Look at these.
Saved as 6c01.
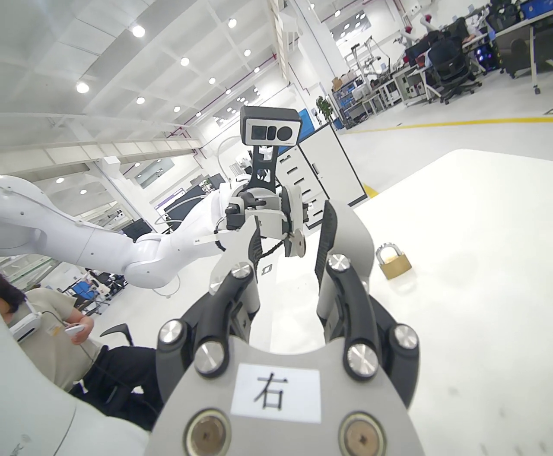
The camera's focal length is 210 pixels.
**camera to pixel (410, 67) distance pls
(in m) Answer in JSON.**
{"estimate_m": 3.61}

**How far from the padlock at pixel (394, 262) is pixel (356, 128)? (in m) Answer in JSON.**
{"estimate_m": 6.15}

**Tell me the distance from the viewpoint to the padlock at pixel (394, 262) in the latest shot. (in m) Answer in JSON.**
{"estimate_m": 0.32}

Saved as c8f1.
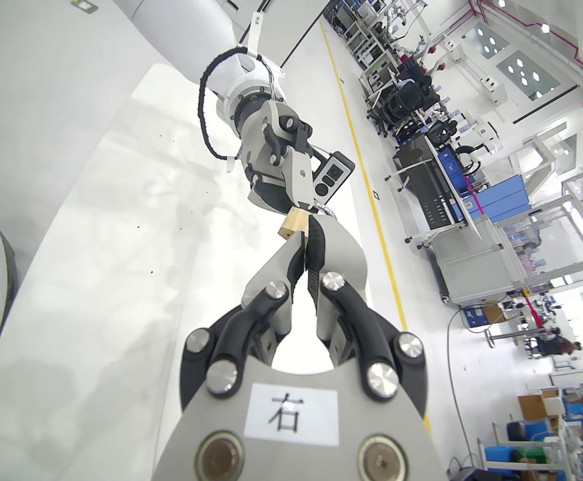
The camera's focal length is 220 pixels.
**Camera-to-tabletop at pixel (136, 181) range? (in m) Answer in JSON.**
{"estimate_m": 0.32}

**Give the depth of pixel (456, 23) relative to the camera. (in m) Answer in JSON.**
{"estimate_m": 4.96}

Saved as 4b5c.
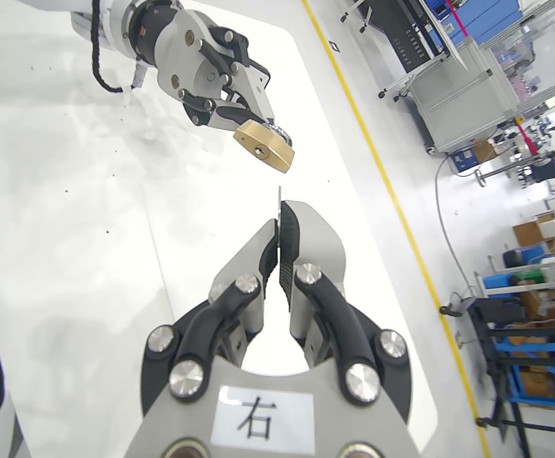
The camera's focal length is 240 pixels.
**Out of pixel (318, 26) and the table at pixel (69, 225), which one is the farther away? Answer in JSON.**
{"estimate": "pixel (318, 26)"}

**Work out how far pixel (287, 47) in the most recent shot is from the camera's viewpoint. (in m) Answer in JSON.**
{"estimate_m": 0.53}

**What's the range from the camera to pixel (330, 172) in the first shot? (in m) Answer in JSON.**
{"estimate_m": 2.23}

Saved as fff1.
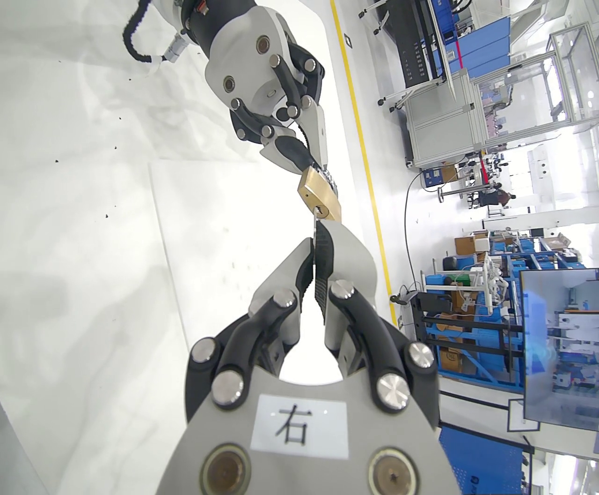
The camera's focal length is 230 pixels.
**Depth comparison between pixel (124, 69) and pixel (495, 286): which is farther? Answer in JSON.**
{"estimate": "pixel (495, 286)"}

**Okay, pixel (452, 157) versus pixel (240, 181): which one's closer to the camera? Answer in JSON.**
{"estimate": "pixel (240, 181)"}

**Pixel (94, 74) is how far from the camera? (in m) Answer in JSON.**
{"estimate_m": 0.22}

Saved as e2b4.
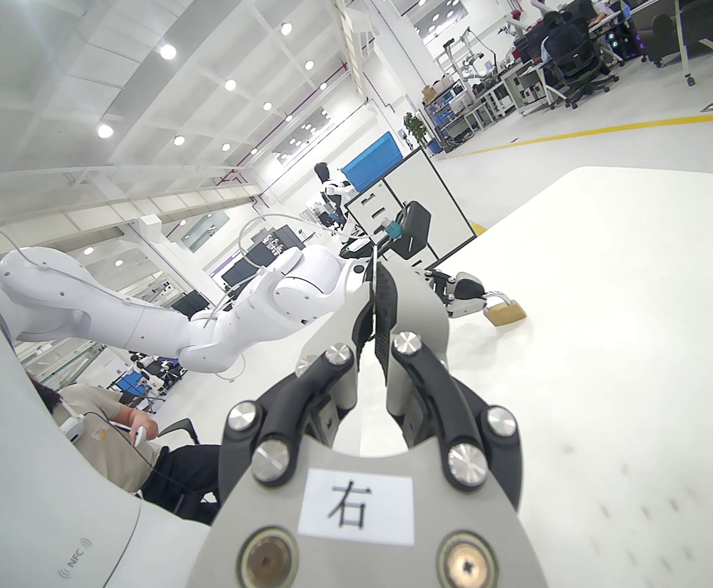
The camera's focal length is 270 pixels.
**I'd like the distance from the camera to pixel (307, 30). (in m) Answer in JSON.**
{"estimate_m": 4.11}

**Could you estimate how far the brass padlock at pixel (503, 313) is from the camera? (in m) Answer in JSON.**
{"estimate_m": 0.35}

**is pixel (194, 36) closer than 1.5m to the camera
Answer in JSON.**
{"estimate": false}

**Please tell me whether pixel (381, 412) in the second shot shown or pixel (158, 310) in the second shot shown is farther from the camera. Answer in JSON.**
{"estimate": "pixel (158, 310) in the second shot shown"}

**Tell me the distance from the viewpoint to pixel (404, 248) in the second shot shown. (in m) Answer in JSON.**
{"estimate_m": 2.33}

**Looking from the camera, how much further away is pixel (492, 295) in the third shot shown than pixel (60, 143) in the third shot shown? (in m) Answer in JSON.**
{"estimate_m": 1.90}

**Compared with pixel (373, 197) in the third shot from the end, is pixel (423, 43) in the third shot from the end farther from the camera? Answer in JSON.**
{"estimate": true}

